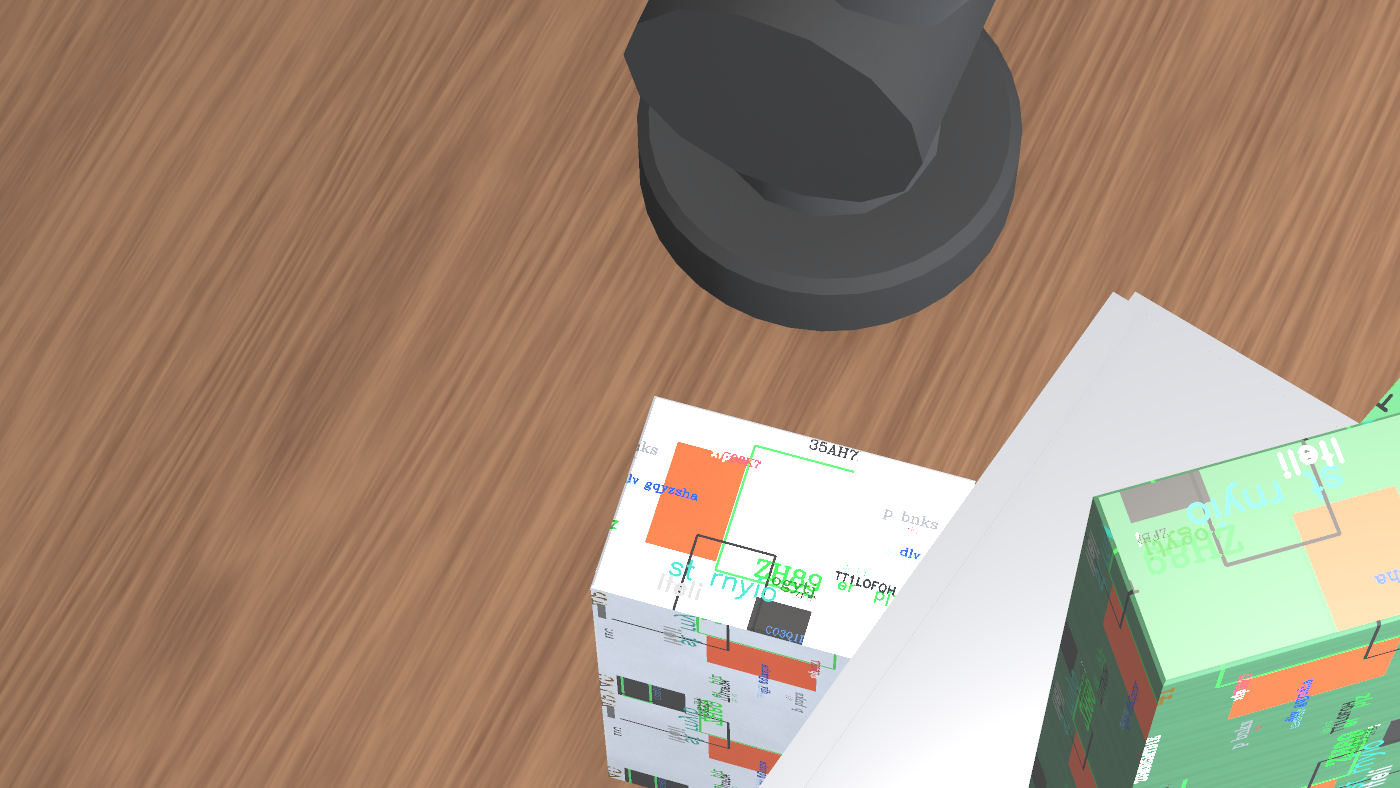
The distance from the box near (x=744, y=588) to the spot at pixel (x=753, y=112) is 18.0 cm.
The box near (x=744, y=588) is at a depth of 101.2 cm.
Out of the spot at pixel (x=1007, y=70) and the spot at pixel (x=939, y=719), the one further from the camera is the spot at pixel (x=1007, y=70).
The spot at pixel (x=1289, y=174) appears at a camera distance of 125.0 cm.
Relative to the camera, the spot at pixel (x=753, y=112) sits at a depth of 112.3 cm.
